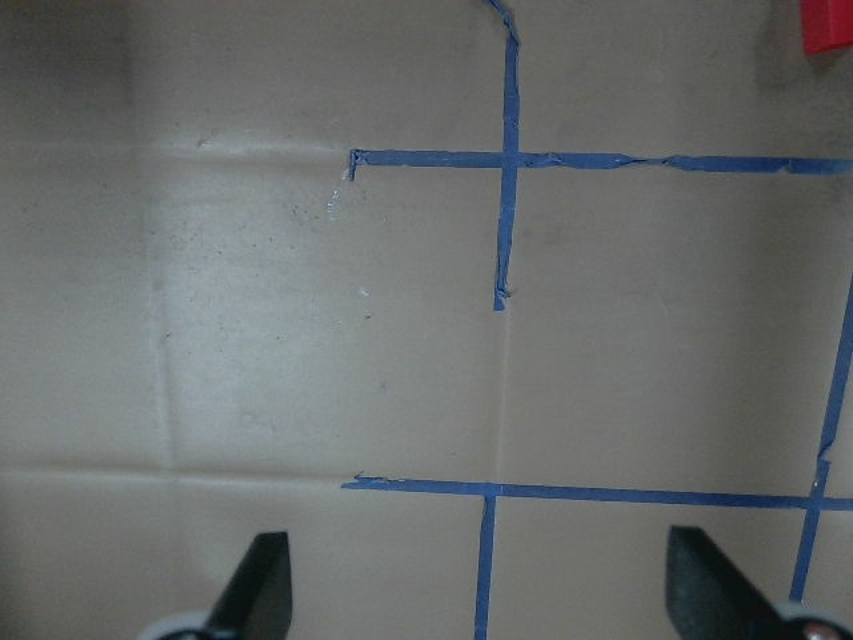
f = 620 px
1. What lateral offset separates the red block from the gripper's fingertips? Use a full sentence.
The horizontal offset in the image from the tool tip to the red block is 21.8 cm to the right.
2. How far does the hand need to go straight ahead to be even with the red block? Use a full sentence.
Moving straight along its axis, the tool tip reaches the level of the red block after 22.3 cm.
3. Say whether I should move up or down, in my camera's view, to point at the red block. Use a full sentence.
Seen from the hand camera, aiming at the red block calls for a shift up.
